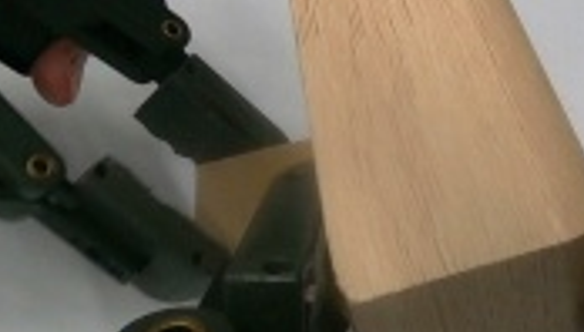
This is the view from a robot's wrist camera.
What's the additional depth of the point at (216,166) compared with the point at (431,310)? 0.109 meters.
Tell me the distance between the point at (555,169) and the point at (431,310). 0.020 meters.
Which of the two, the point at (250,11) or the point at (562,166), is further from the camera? The point at (250,11).
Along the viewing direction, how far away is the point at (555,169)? 0.074 meters.
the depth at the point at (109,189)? 0.156 meters.
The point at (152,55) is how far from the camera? 0.184 meters.
